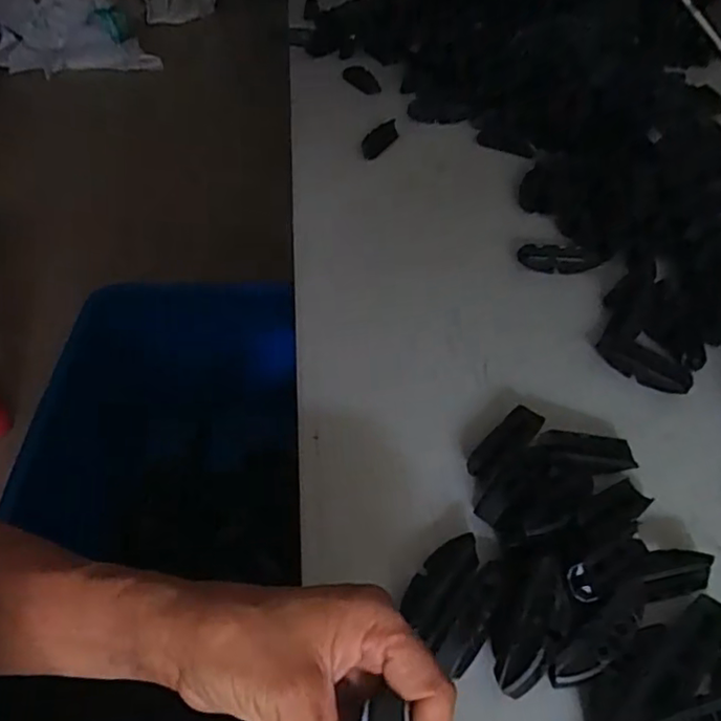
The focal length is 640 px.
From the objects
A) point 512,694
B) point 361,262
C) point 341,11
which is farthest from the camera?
point 341,11

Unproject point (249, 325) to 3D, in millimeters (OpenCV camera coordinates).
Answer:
(-179, -57, 1037)

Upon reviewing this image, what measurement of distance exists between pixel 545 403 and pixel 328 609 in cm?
27.6

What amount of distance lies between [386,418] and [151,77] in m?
2.602

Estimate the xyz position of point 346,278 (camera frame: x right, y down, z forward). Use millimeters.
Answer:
(-13, -74, 574)

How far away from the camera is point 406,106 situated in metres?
0.834

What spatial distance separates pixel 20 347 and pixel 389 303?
121.4 centimetres

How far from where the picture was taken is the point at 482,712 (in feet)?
1.070

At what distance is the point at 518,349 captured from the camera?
0.514 m

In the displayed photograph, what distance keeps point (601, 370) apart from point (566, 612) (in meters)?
0.219

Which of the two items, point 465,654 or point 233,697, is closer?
point 233,697

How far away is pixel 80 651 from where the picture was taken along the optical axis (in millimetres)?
289

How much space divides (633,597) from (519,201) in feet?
1.399

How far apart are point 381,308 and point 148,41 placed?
8.154 ft

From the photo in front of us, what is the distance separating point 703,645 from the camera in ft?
1.116

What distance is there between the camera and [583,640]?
334 mm

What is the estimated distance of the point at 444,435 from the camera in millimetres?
445

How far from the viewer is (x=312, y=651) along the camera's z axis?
249mm

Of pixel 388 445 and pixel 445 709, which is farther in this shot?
pixel 388 445

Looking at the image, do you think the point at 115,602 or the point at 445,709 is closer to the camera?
the point at 445,709

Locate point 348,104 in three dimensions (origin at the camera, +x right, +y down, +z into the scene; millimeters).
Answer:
(-17, -359, 899)

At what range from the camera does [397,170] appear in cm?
73.6

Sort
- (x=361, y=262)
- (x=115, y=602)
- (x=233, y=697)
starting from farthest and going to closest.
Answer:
(x=361, y=262) → (x=115, y=602) → (x=233, y=697)
